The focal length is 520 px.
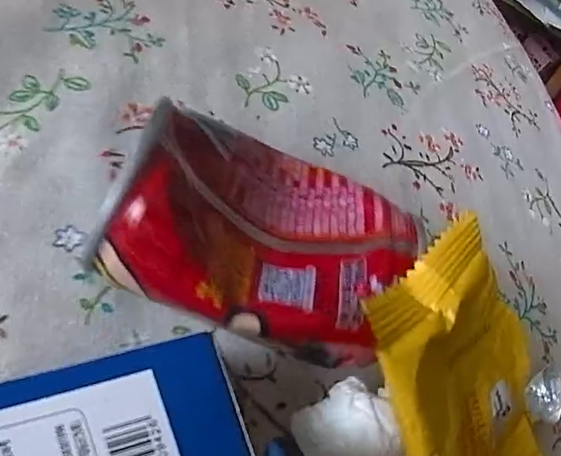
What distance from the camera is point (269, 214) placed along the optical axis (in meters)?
0.133

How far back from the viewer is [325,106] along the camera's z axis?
0.214 metres

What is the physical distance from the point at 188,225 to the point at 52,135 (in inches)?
2.86

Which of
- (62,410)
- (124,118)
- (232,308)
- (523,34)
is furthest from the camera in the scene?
(523,34)

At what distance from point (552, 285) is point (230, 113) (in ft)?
0.566

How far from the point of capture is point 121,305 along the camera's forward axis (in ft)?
0.459

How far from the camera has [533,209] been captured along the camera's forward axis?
0.250 meters

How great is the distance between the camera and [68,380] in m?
0.098

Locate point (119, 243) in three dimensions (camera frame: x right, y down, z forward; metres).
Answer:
(-0.035, 0.003, 0.109)

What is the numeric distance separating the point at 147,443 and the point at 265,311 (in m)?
0.042

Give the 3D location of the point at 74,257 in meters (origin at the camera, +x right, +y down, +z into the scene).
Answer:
(-0.059, 0.008, 0.141)

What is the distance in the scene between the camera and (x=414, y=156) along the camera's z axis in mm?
224

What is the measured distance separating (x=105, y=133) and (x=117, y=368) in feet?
0.298

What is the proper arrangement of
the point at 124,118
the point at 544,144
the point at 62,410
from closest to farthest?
the point at 62,410
the point at 124,118
the point at 544,144

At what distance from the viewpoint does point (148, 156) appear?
0.370 ft

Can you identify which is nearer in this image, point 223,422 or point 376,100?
point 223,422

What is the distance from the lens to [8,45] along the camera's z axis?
0.166 metres

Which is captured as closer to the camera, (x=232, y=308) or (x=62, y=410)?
(x=62, y=410)

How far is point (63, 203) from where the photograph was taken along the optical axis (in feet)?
0.481

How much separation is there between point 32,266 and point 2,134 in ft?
0.162

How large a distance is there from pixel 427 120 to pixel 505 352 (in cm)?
12.9

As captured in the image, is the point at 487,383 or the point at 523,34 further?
the point at 523,34

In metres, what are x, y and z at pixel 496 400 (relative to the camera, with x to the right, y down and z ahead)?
(0.067, 0.047, 0.139)
